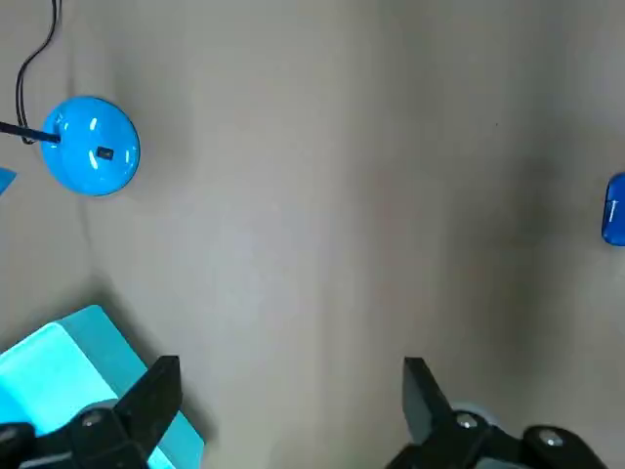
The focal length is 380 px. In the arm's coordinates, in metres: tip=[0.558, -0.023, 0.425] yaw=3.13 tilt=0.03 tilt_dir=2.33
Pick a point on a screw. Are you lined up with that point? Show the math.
Screw: pixel (548, 435)
Spot straight below the gripper: (307, 231)
Error right in the picture ≈ 0.064 m
Error up in the picture ≈ 0.014 m (measured parallel to the ground, though from here the point appears below the landing spot)
Picture right, in the arm's axes = (cos(yaw), sin(yaw)) = (cos(3.13), sin(3.13)) = (-1.000, 0.012)
Picture up, in the arm's axes = (-sin(yaw), cos(yaw)) = (-0.012, -1.000)
Move = error right · picture right + error up · picture up = 0.064 · (-1.000, 0.012) + 0.014 · (-0.012, -1.000) = (-0.064, -0.013) m
New position = tip + move = (0.558, -0.023) + (-0.064, -0.013) = (0.494, -0.036) m
Length of the move = √((-0.064)² + (-0.013)²) = 0.065 m
Lined up (within 0.02 m)? 0.065 ≥ 0.02, so no
